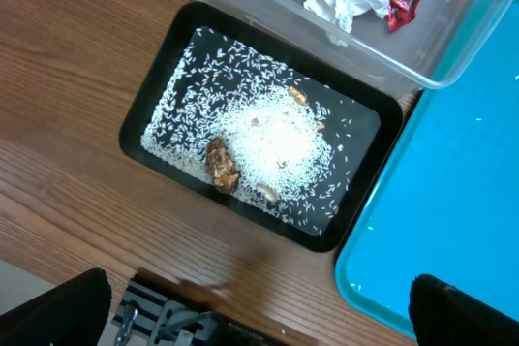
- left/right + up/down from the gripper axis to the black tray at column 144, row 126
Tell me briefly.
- Move 14.1 cm left and 4.1 cm down.
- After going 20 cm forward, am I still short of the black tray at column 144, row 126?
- yep
